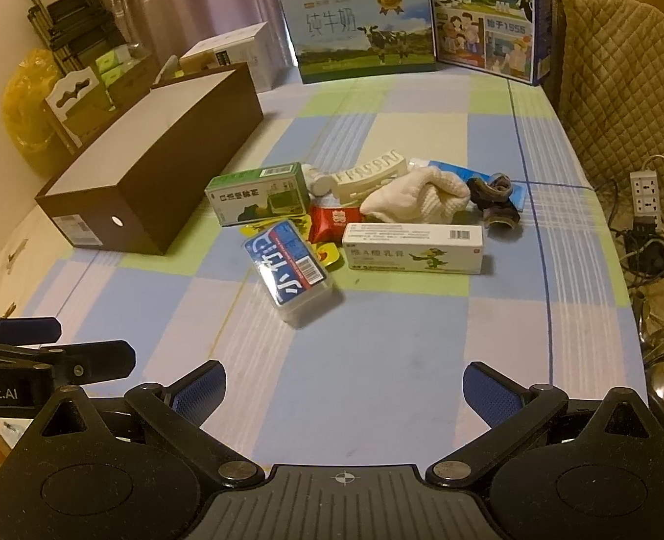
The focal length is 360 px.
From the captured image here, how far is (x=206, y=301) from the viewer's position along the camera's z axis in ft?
1.199

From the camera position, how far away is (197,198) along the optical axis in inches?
18.58

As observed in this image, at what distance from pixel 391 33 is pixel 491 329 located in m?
0.539

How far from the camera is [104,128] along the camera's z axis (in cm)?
50.8

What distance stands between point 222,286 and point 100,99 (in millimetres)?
1384

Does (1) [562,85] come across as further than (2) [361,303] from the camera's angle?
Yes

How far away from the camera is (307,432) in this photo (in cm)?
26.2

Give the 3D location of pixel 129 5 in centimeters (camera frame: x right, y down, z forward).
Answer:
(-104.8, -134.5, 127.6)

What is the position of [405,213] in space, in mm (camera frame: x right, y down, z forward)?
(67, -52, 330)

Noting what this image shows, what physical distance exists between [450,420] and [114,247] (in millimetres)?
458

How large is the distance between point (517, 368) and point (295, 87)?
2.050ft

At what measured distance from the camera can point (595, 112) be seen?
53.8cm

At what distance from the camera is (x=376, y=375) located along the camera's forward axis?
0.920ft

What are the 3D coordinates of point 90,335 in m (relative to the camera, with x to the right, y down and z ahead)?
(-0.295, 0.079, 0.371)

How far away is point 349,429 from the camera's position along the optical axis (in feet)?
0.839

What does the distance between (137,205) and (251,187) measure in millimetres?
135

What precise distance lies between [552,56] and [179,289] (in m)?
0.748

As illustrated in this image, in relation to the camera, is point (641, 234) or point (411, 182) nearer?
point (411, 182)

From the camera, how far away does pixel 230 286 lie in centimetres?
37.1

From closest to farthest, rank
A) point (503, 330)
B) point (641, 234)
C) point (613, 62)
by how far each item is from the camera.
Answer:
1. point (503, 330)
2. point (613, 62)
3. point (641, 234)

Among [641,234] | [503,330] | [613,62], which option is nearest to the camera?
[503,330]

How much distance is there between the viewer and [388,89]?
1.858ft

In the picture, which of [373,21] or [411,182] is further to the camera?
[373,21]
